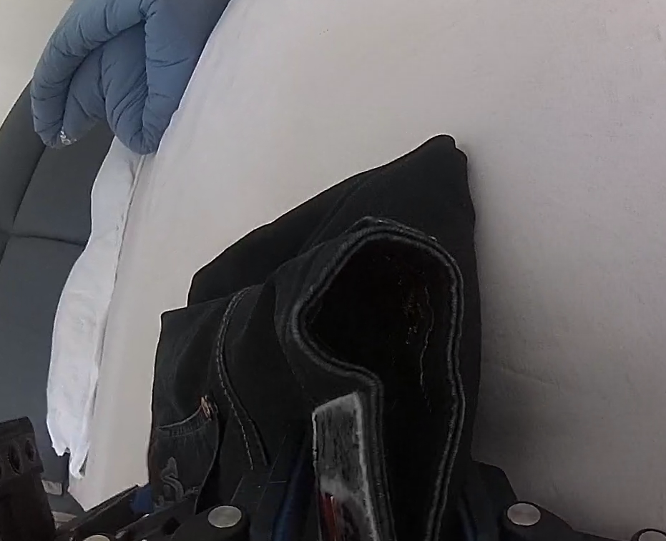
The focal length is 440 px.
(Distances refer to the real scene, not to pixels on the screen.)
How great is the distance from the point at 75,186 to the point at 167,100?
1155 millimetres

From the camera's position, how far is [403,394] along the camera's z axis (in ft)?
0.32

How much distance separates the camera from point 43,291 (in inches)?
70.90

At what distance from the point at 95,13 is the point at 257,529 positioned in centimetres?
128.7

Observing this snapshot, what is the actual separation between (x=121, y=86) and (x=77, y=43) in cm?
20.5

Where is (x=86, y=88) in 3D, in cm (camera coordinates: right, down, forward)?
(-78.1, -59.0, 115.9)

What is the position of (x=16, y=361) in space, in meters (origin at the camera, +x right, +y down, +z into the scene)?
(-1.512, 0.365, 1.680)

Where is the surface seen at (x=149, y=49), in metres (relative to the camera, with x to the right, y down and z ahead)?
(-0.504, -0.606, 1.023)

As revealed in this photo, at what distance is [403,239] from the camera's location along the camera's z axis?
0.302 feet

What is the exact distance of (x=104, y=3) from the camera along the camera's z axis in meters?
0.89

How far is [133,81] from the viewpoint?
3.704ft

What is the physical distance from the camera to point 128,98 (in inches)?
45.71

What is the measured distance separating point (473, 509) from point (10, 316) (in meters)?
2.27

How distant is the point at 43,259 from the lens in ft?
5.98

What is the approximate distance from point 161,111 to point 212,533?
1.28 m

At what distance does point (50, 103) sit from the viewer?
3.821 feet

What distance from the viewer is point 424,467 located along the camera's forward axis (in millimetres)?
84
